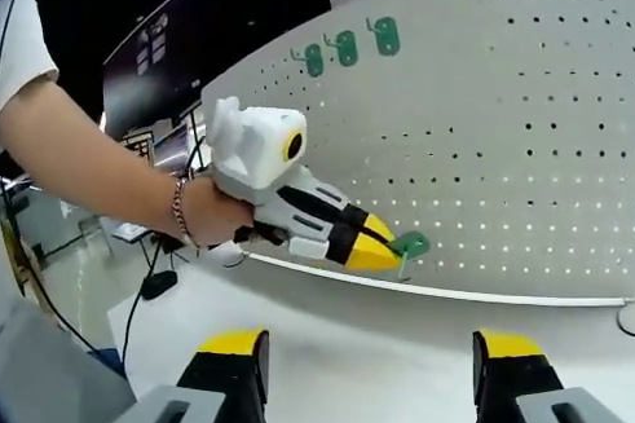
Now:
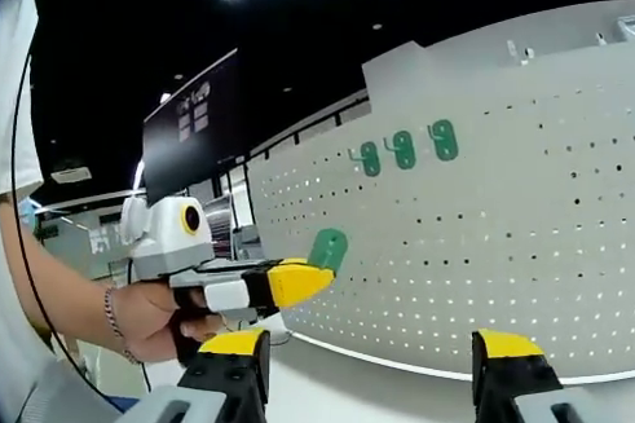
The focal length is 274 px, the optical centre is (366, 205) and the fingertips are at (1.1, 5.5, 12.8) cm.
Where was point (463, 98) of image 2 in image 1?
[414, 0]
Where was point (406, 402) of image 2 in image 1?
[371, 320]
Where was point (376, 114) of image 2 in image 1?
[321, 17]
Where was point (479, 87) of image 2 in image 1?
out of view
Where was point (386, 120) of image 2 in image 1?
[330, 22]
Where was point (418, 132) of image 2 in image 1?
[361, 31]
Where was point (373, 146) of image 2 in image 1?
[317, 48]
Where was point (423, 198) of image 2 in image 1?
[367, 98]
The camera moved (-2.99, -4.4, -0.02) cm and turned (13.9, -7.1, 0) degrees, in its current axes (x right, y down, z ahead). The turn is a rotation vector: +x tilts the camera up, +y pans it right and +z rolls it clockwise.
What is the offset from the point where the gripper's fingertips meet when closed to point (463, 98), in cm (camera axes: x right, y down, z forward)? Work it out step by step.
In image 1: (414, 0)
Lens distortion: too large to triangulate
Depth ≈ 26.3 cm
Right of the camera ≈ 10.4 cm
Down from the camera ≈ -11.3 cm
Offset = (right, down, depth) − fingertips = (10.4, -11.3, 26.3) − (1.1, 5.5, 12.8) = (9.3, -16.8, 13.5) cm
Between the fingers? no
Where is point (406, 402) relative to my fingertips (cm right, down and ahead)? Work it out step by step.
In image 1: (371, 320)
Lens distortion: too large to triangulate
Depth ≈ 28.8 cm
Right of the camera ≈ 5.3 cm
Down from the camera ≈ 26.0 cm
Offset = (right, down, depth) − fingertips = (5.3, 26.0, 28.8) − (1.1, 5.5, 12.8) = (4.2, 20.5, 16.0) cm
Between the fingers? no
